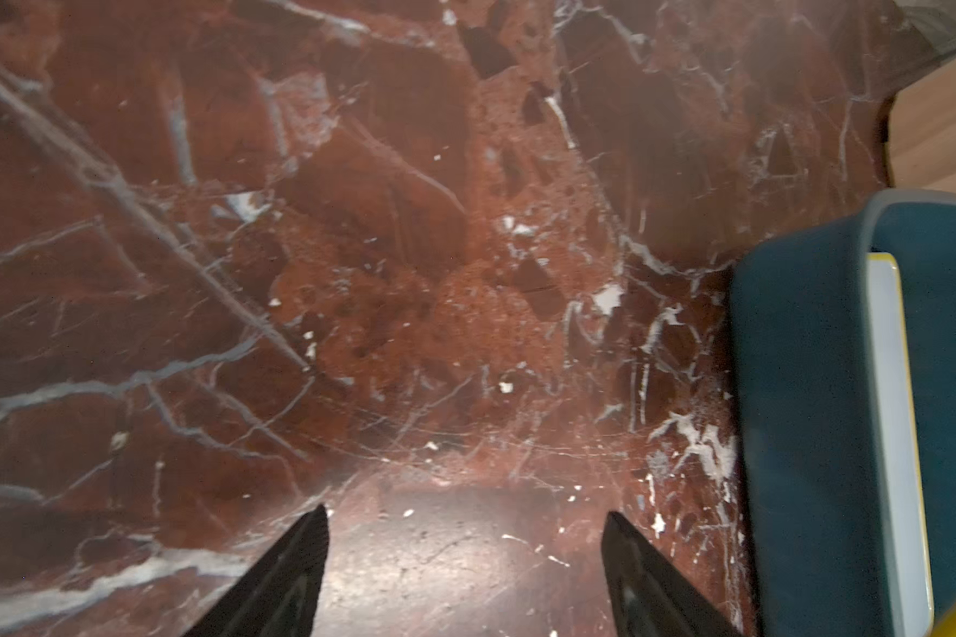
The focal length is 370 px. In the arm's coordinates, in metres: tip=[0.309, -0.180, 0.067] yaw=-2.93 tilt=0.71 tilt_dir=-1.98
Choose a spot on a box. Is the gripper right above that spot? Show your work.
Box: pixel (800, 395)
Spot straight below the gripper: (398, 470)
Error right in the picture ~ 0.210 m
Error up in the picture ~ 0.022 m
Picture right, in the arm's axes = (cos(yaw), sin(yaw)) = (cos(-2.93), sin(-2.93)) = (-0.978, -0.210)
Picture up, in the arm's axes = (-sin(yaw), cos(yaw)) = (0.210, -0.978)
Move = error right * picture right + error up * picture up = 0.210 * (-0.978, -0.210) + 0.022 * (0.210, -0.978) = (-0.201, -0.066) m
New position = tip + move = (0.309, -0.180) + (-0.201, -0.066) = (0.108, -0.246) m
Length of the move = sqrt((-0.201)**2 + (-0.066)**2) = 0.212 m
Lined up (within 0.02 m)? 0.212 >= 0.02, so no
